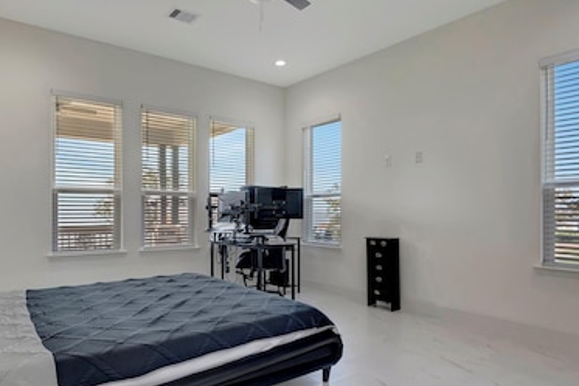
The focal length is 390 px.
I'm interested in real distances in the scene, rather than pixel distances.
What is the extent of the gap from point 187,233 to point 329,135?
2451 millimetres

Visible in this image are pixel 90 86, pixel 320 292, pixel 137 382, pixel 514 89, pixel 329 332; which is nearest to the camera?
pixel 137 382

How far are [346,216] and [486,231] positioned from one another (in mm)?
1831

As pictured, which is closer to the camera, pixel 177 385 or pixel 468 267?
pixel 177 385

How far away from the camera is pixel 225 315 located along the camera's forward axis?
2356mm

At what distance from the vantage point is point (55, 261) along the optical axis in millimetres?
4176

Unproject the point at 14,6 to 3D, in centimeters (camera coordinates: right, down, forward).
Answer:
(-268, -180, 376)

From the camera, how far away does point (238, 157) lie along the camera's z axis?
585 cm

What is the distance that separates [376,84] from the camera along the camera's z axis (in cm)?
506

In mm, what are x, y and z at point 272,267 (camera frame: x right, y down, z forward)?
(-245, 993, 5079)

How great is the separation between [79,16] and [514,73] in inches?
167

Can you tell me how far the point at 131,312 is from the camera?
2.40 meters

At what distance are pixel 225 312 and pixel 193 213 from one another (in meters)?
3.07

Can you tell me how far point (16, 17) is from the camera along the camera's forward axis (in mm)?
3977

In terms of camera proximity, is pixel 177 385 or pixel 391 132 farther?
pixel 391 132

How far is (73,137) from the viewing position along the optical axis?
4.40 meters

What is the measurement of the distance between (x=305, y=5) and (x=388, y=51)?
2001mm

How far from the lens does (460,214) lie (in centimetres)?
416

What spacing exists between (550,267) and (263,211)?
112 inches

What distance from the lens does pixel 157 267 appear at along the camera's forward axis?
4.89 meters

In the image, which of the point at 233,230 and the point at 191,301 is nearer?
the point at 191,301

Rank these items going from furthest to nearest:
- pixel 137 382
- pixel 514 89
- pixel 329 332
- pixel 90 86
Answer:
pixel 90 86 → pixel 514 89 → pixel 329 332 → pixel 137 382

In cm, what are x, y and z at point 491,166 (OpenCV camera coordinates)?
(193, -24, 394)
